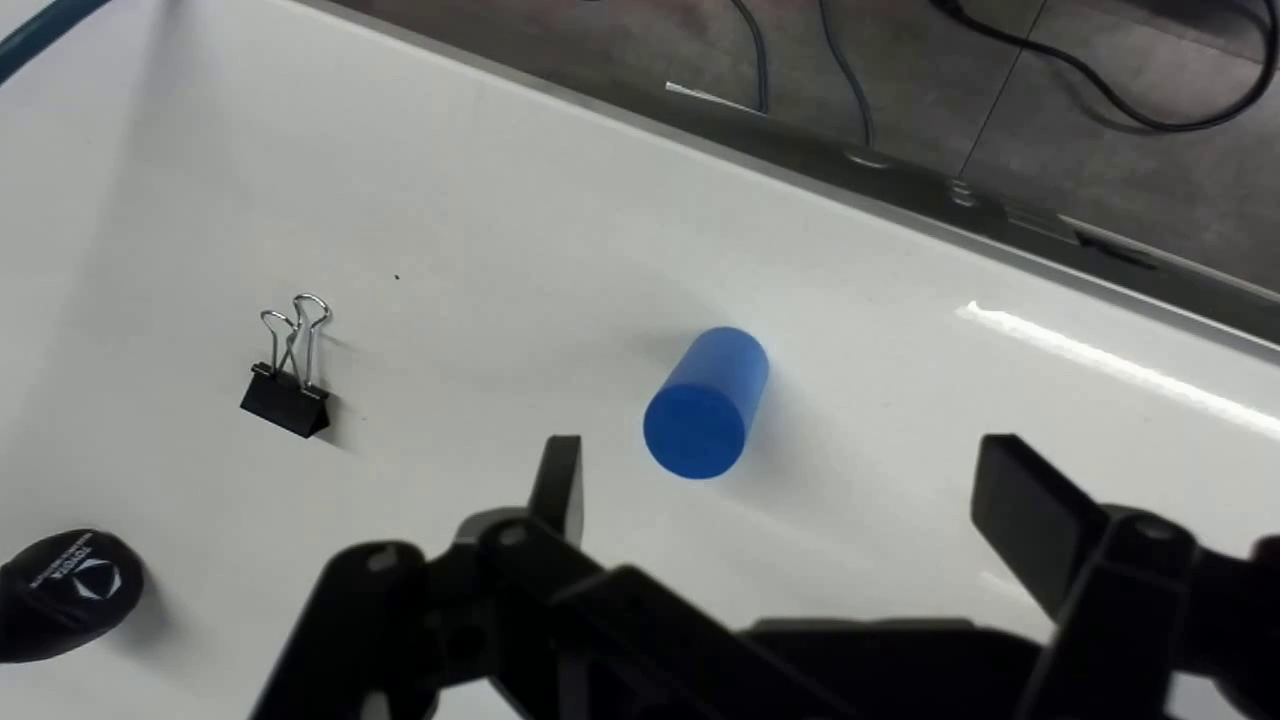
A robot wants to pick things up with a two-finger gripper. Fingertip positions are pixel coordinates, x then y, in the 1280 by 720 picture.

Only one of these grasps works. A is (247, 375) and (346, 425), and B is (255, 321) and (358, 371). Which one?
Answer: A

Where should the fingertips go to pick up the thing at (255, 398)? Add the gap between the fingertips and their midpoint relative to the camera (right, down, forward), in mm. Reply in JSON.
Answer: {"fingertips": [[293, 449], [301, 333]], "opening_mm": 56, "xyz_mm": [-150, 12, 317]}

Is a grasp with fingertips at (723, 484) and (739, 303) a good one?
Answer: Yes

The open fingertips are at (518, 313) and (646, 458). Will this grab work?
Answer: No

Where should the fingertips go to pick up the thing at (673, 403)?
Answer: [[642, 354], [787, 436]]

